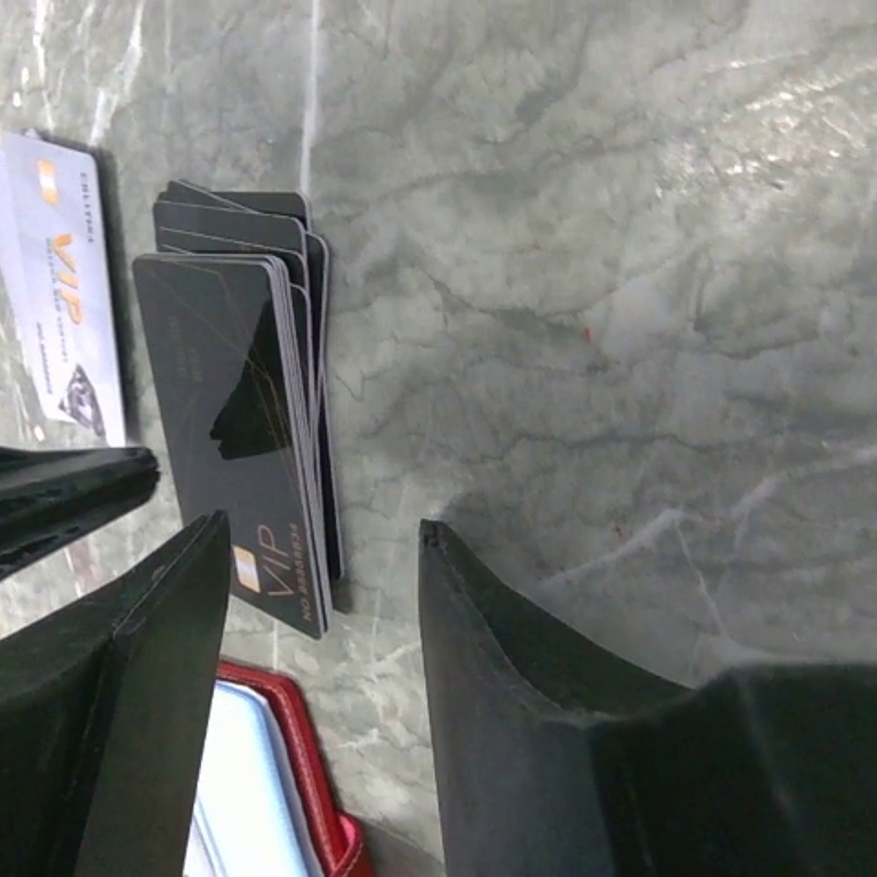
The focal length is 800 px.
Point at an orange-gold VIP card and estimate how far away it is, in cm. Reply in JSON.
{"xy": [37, 178], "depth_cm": 22.0}
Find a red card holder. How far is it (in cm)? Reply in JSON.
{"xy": [333, 826], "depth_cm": 21.5}
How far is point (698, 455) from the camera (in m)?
0.109
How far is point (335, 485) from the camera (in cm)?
17.2
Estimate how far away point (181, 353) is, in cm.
18.6
